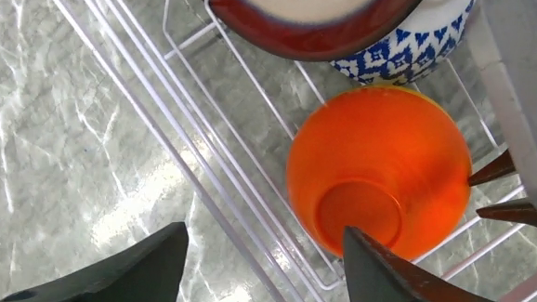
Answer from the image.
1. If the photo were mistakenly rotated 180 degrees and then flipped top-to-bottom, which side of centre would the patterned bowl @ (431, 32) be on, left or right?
Left
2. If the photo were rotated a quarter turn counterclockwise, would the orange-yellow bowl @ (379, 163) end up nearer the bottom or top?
Top
